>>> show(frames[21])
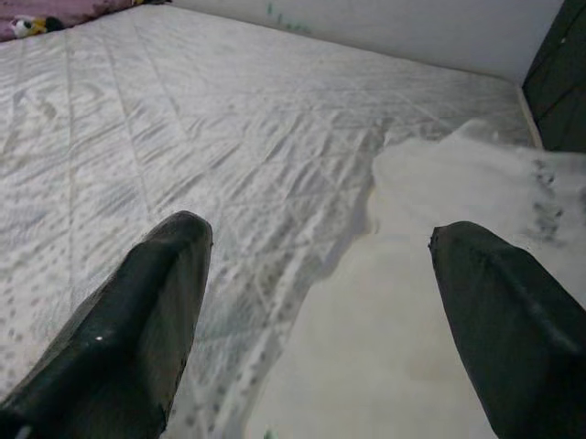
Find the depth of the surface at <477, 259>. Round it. 8 centimeters
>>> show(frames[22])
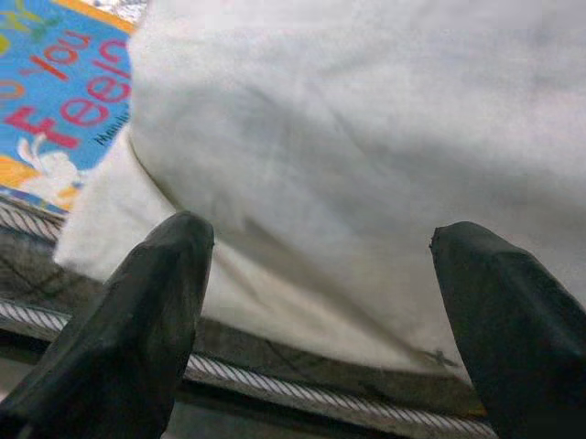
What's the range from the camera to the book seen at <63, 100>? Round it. 24 centimeters
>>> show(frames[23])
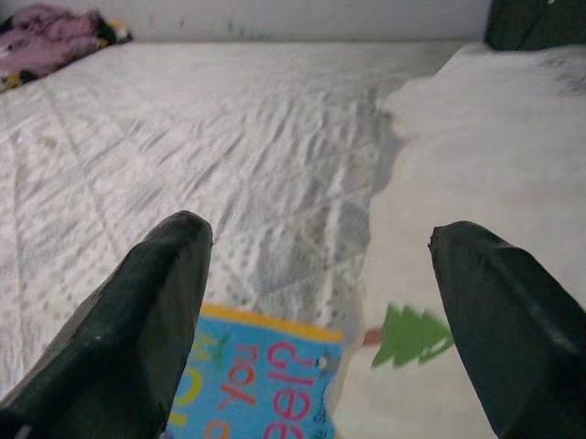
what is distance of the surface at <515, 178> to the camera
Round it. 25 centimeters
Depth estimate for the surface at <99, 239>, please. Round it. 47 centimeters
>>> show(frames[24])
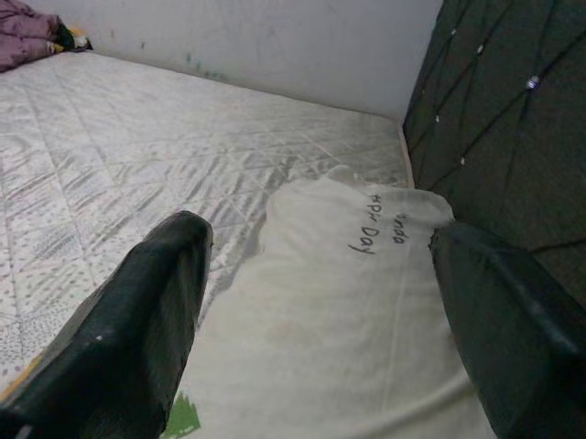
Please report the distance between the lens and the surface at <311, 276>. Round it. 44 centimeters
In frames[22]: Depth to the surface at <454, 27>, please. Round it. 12 centimeters
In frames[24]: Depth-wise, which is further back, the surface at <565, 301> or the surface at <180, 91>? the surface at <180, 91>
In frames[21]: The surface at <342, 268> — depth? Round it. 33 centimeters
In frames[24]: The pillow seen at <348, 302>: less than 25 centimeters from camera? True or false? false
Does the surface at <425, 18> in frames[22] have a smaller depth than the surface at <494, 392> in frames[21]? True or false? false
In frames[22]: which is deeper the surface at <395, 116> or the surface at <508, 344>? the surface at <395, 116>
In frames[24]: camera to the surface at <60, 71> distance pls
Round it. 128 centimeters
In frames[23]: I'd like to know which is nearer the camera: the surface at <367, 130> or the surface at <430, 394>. the surface at <430, 394>
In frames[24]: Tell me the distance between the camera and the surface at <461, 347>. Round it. 9 centimeters
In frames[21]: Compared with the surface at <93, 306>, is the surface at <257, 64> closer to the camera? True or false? false
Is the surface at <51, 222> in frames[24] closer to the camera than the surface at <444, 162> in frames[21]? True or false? false
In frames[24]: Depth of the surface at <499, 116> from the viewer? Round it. 59 centimeters
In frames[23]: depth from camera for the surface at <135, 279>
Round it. 6 centimeters
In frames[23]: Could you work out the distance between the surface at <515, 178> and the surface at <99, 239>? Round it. 45 centimeters
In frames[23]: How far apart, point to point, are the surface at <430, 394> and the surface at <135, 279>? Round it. 17 centimeters
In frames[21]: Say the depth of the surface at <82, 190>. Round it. 55 centimeters
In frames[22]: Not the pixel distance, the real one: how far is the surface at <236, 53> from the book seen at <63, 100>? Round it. 17 centimeters
